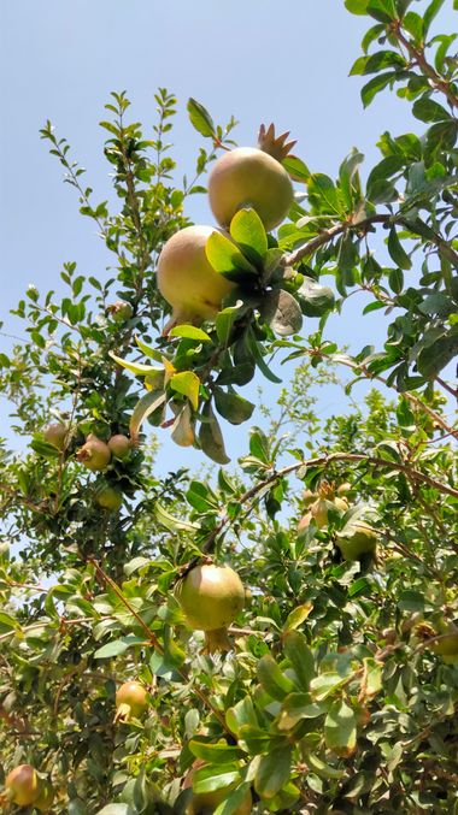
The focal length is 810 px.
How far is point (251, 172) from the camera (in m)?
0.700
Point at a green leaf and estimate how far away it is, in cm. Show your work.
Position in the image: (212, 437)
Edges: (205, 405), (219, 464)
Size in pixels = √((219 - 205)² + (464 - 405)²) = 61 px
True size ≈ 5.0 cm
Depth = focal length × true size / size in pixels = 810 × 5.0 / 61 = 66.4 cm
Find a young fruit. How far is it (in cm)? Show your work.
Position in the image: (191, 277)
Edges: (185, 228), (195, 324)
Size in pixels = √((195 - 185)² + (324 - 228)²) = 97 px
True size ≈ 8.1 cm
Depth = focal length × true size / size in pixels = 810 × 8.1 / 97 = 67.6 cm
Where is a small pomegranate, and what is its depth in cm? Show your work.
Position in the image: (252, 181)
Edges: (221, 224), (287, 134)
Size in pixels = √((287 - 221)² + (224 - 134)²) = 112 px
True size ≈ 9.9 cm
Depth = focal length × true size / size in pixels = 810 × 9.9 / 112 = 71.6 cm
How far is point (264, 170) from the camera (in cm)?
70.4
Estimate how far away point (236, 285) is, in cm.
66.2
